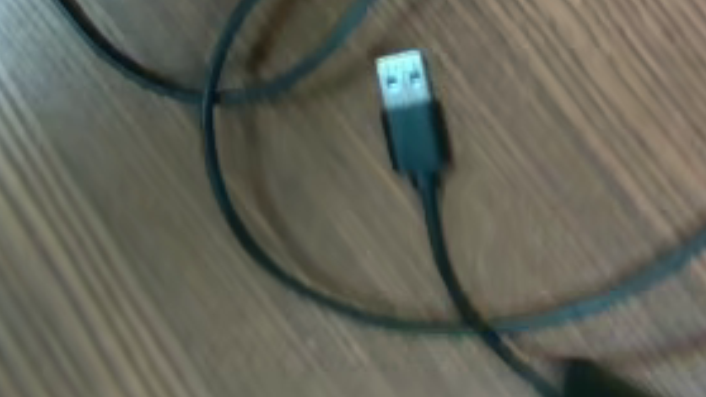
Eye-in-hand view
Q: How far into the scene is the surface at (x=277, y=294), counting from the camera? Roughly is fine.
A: Approximately 23 cm.
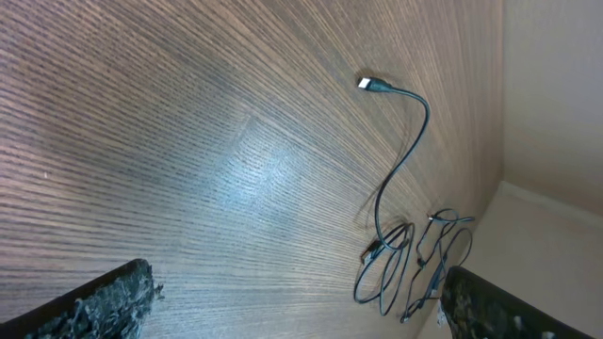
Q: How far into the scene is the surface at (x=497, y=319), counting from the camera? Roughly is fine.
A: Approximately 7 cm.
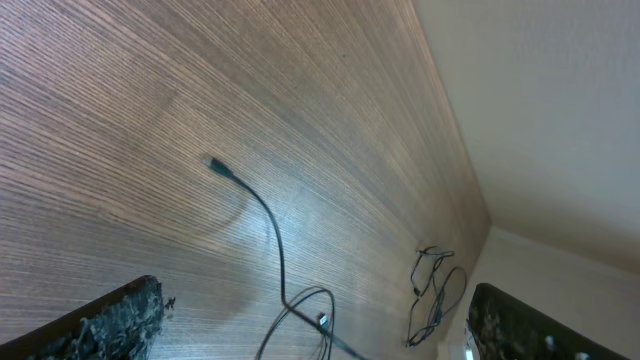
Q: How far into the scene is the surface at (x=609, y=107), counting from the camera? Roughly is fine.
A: Approximately 42 cm.
